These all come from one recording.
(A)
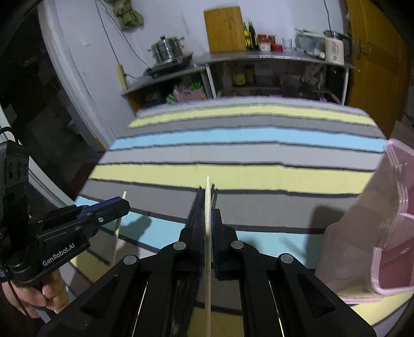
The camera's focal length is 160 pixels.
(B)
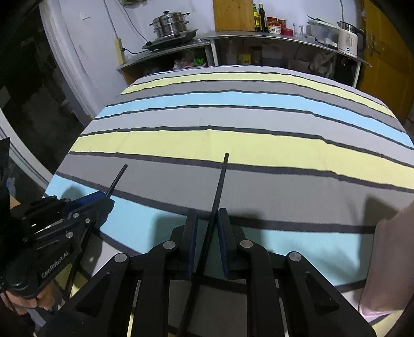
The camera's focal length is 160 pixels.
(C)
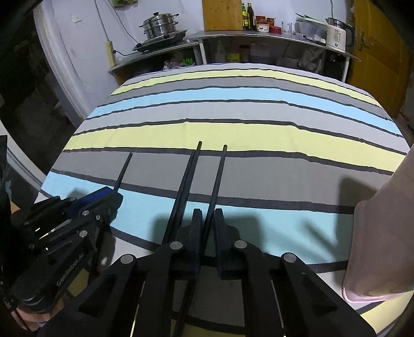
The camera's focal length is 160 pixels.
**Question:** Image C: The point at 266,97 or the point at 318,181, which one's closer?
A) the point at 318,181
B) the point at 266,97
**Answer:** A)

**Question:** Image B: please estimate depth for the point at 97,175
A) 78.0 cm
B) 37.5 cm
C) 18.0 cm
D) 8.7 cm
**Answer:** C)

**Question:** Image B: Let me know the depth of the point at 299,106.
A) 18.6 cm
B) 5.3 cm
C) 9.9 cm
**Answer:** A)

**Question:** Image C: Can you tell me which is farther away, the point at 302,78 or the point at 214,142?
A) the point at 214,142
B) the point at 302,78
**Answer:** B)

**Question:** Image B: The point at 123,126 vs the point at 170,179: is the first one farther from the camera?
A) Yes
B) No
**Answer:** A)

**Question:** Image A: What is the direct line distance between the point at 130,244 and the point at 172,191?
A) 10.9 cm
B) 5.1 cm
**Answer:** A)

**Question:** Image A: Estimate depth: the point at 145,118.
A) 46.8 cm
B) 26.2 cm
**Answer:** A)

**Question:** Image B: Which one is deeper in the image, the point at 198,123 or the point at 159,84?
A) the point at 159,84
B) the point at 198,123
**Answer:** A)

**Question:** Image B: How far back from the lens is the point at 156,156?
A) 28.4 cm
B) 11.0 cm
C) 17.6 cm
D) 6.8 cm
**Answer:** C)

